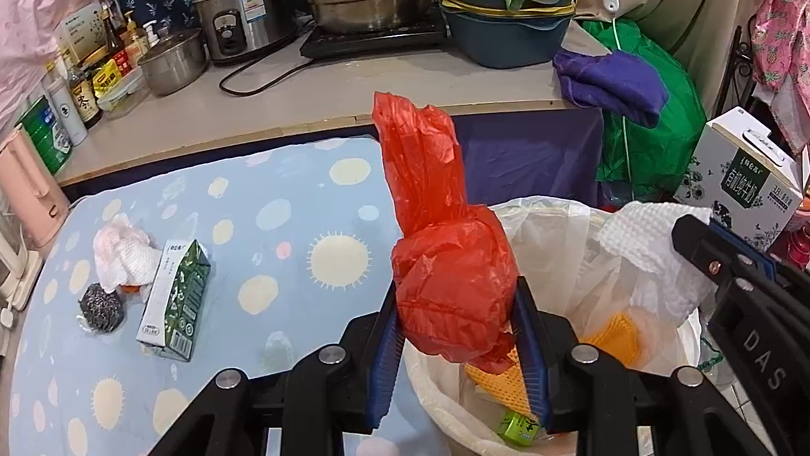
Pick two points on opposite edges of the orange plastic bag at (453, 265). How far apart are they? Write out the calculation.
Physical size ≈ 8.1 cm
Edge pixels: (433, 107), (466, 362)
Size in pixels = √((466 - 433)² + (362 - 107)²) = 257 px
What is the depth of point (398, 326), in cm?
10.1
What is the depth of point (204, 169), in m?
0.441
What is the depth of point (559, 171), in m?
0.723
